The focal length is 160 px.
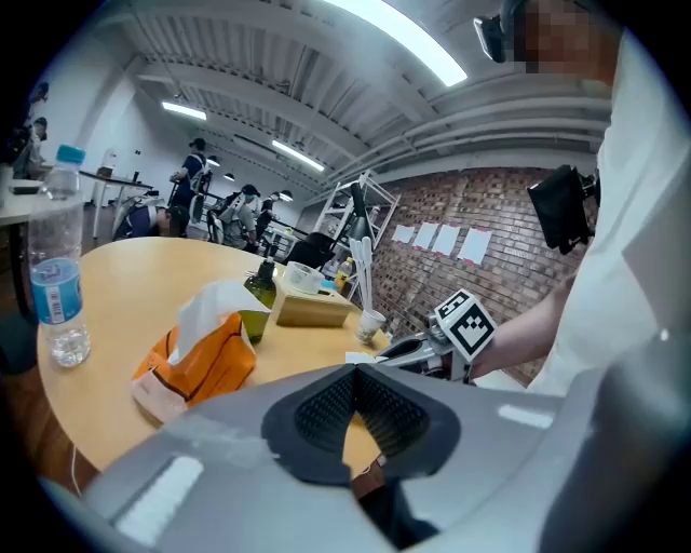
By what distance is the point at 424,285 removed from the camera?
4.823ft

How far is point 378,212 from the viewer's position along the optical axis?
2185mm

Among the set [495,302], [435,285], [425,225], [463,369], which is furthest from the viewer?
[425,225]

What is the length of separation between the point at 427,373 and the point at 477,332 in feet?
0.305

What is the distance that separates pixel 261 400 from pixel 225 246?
90.2 centimetres

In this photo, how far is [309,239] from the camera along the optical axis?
1.500m

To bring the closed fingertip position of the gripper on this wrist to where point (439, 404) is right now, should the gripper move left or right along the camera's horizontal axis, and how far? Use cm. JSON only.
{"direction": "right", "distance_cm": 2.8}

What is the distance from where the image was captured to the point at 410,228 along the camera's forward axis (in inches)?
71.63

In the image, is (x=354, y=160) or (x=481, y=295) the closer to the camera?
(x=481, y=295)

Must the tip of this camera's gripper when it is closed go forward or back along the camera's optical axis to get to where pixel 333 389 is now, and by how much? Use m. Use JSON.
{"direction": "back", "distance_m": 0.030}

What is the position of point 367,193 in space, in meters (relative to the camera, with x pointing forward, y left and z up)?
(2.109, -0.246, 1.221)

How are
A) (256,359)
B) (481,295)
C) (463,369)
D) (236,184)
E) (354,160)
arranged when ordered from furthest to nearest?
(236,184), (354,160), (481,295), (256,359), (463,369)

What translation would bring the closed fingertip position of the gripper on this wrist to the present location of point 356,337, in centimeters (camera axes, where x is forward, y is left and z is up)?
(38.9, -1.4, -12.4)

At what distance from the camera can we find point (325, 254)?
1715 mm

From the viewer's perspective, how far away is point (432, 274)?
143.5cm

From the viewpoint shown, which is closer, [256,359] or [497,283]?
[256,359]

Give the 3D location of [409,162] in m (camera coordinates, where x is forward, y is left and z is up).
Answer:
(2.194, -0.957, 1.907)

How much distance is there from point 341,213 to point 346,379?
229.2 centimetres

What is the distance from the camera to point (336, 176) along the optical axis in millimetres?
3828

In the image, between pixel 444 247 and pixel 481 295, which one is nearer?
pixel 481 295

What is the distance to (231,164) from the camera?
3.911 meters

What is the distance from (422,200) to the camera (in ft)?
5.828

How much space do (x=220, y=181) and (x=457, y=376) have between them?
21.960 ft

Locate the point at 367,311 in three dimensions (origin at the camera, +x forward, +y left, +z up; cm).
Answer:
(49.0, -5.4, -9.2)

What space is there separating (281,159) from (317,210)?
1940 millimetres

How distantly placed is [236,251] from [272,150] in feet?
15.822

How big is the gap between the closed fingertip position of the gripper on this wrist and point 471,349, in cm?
17.0
